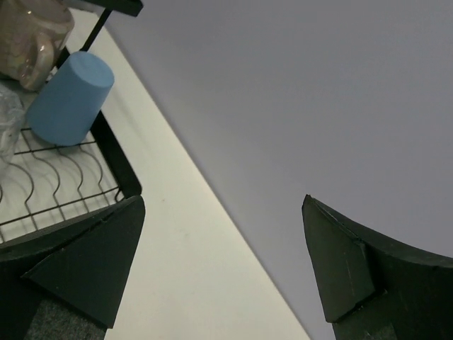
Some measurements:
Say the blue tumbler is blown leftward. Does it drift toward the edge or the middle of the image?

The edge.

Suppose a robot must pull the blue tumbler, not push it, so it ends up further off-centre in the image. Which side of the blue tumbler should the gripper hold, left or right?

Left.

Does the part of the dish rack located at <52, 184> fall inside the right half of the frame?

No.

